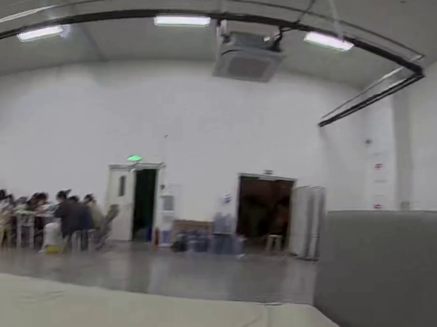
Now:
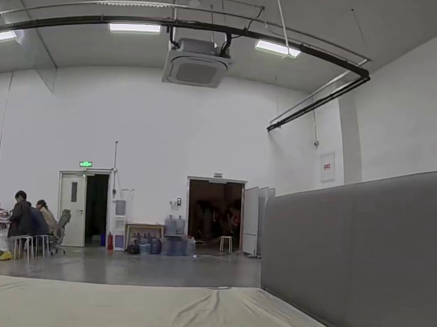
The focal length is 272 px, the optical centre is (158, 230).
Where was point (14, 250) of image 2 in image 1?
[60, 243]
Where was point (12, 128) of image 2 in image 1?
[60, 121]
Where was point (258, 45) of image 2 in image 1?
[309, 38]
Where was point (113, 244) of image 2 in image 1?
[159, 239]
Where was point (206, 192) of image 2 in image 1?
[255, 188]
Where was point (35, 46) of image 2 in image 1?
[81, 41]
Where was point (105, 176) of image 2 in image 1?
[154, 171]
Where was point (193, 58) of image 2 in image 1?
[244, 52]
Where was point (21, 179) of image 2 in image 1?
[69, 172]
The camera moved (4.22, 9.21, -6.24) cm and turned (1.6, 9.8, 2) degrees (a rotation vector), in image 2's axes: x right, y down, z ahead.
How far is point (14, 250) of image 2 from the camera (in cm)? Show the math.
Same point in image 1: (60, 243)
Lens distortion: too large to triangulate
Depth ≈ 459.9 cm
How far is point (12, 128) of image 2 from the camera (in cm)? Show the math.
Same point in image 1: (60, 121)
Lens distortion: too large to triangulate
Depth ≈ 683.2 cm
